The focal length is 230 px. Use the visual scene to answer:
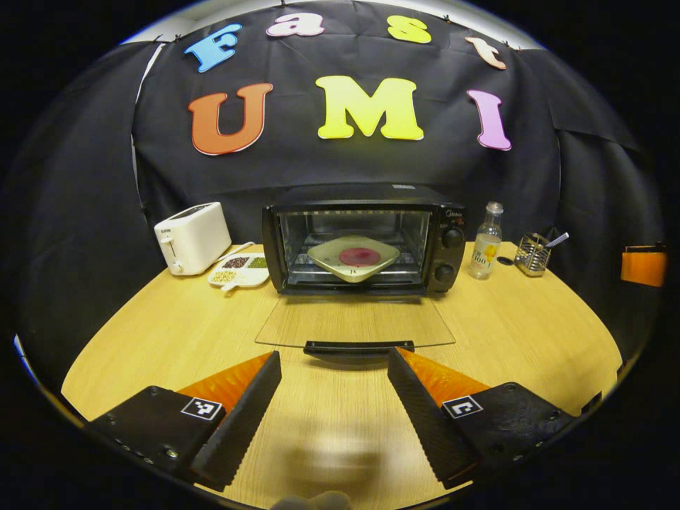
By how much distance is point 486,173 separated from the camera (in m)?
0.609

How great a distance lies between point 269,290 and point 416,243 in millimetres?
294

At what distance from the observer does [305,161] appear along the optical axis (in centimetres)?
60.7

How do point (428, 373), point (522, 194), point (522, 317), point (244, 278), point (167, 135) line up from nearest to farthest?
1. point (428, 373)
2. point (522, 317)
3. point (244, 278)
4. point (167, 135)
5. point (522, 194)

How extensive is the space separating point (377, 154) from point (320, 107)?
0.246 metres

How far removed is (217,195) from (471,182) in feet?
2.697

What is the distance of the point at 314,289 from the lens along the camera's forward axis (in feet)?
1.252

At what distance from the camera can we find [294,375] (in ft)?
0.793

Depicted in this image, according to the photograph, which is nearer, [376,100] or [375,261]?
[375,261]

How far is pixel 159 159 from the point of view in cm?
52.3

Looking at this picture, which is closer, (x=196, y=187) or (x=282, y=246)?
(x=282, y=246)

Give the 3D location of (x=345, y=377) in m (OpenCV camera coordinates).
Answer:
(0.007, 0.170, 0.239)

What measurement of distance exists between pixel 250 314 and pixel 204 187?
1.712ft

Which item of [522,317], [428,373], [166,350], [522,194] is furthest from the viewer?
[522,194]

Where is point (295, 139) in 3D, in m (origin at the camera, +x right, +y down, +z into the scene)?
(-0.131, -0.387, 0.581)

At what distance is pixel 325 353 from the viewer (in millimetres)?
234

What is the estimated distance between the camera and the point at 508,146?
551mm

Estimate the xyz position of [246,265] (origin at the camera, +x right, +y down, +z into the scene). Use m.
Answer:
(-0.212, 0.026, 0.480)

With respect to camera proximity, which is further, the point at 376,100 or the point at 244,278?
the point at 376,100

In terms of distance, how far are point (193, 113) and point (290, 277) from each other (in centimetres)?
71.2

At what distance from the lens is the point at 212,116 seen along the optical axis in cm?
50.9

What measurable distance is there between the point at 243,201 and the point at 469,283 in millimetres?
654

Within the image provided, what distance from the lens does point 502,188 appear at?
0.626 metres
